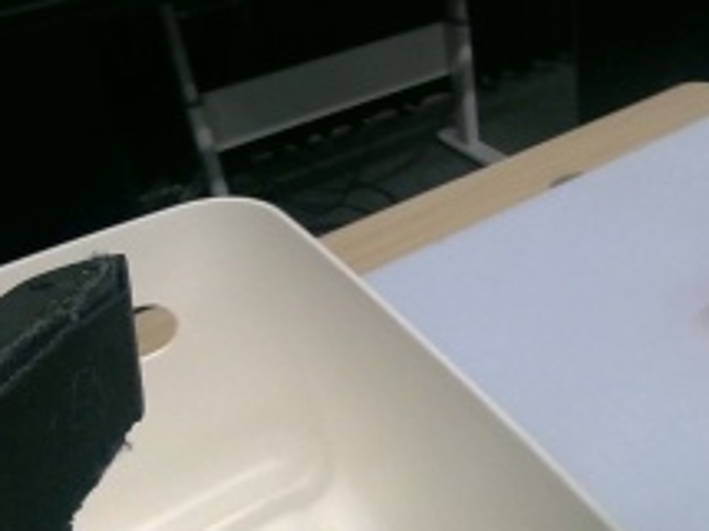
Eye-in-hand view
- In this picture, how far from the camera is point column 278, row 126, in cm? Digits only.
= 185.7
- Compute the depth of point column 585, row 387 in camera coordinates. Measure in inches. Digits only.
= 14.9
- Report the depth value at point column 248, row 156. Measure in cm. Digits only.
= 218.9
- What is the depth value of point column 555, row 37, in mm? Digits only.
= 2508
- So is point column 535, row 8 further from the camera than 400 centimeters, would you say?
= No.
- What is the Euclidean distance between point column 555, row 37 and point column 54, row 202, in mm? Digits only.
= 1817
